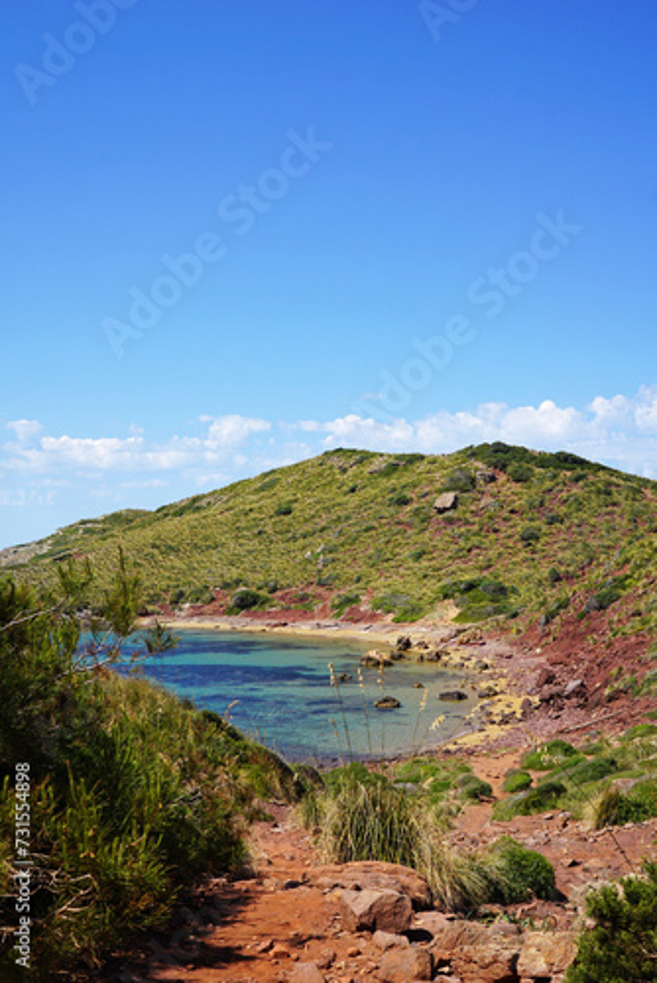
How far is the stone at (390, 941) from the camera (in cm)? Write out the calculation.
Edge pixels: (371, 939), (409, 946)
Actual size ≈ 28.0 cm
Size in pixels = √((409 - 371)² + (946 - 939)²) = 39 px
Focal length ≈ 740 px
Distance from the camera = focal length · actual size / size in pixels = 740 · 28.0 / 39 = 531.3 cm
